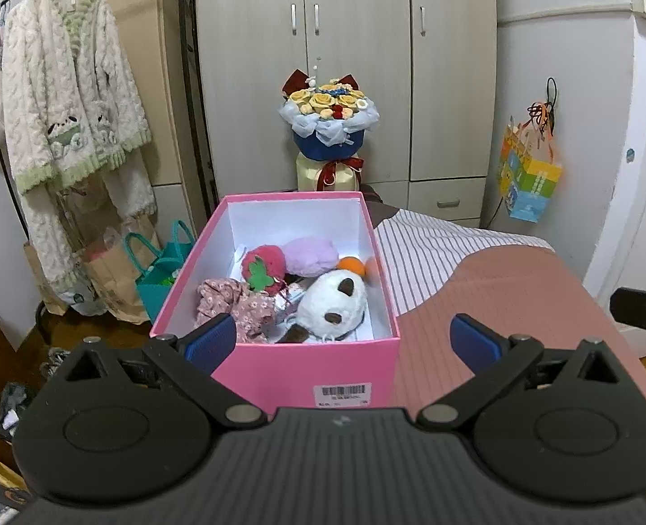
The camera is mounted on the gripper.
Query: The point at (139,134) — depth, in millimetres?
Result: 972
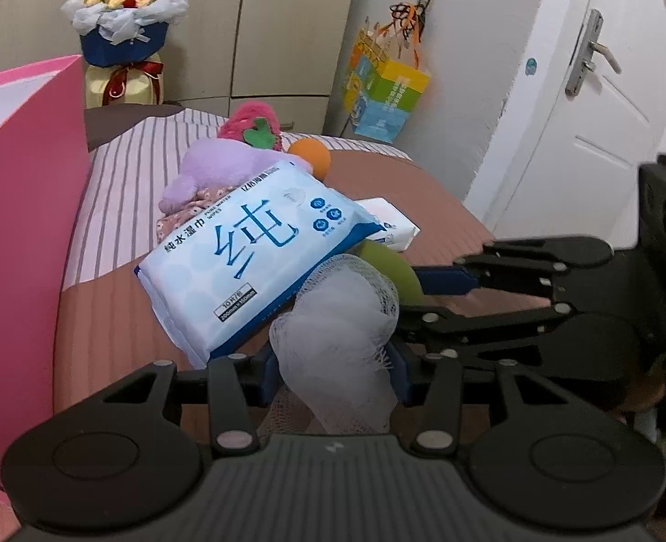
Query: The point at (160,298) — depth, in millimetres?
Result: 164
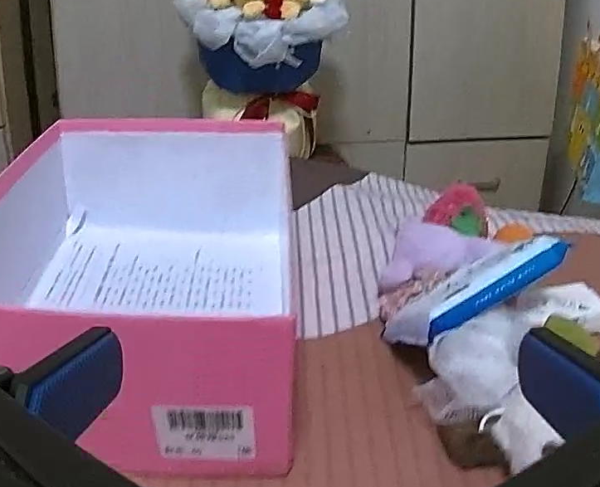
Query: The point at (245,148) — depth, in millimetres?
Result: 528
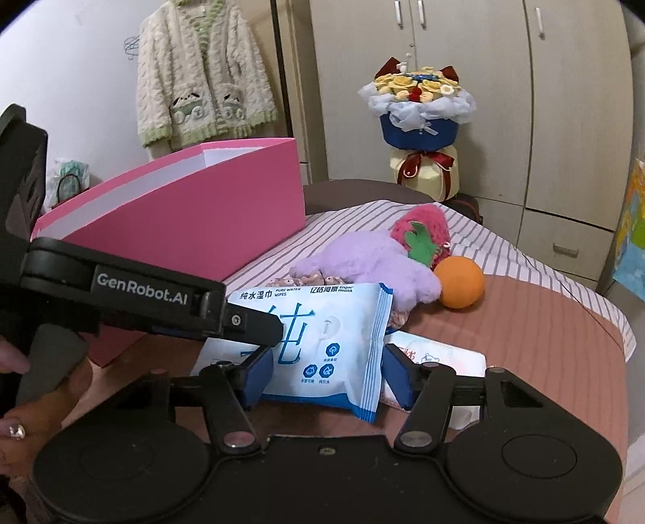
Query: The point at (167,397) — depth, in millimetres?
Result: 71
